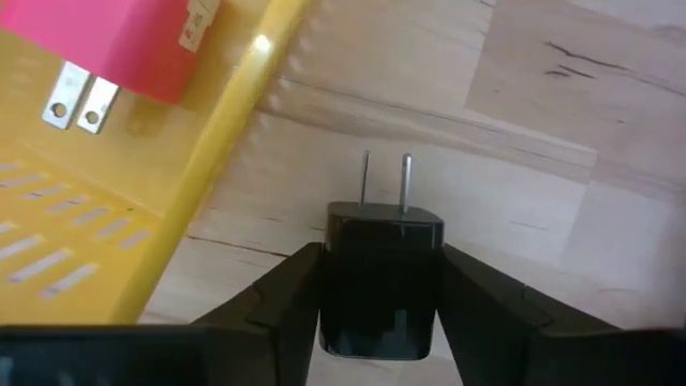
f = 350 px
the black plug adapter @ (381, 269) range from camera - 9.3 cm.
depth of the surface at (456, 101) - 11.9 cm.
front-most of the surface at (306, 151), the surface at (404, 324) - The surface at (404, 324).
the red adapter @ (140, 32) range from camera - 7.9 cm.
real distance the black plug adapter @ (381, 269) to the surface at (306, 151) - 4.8 cm.
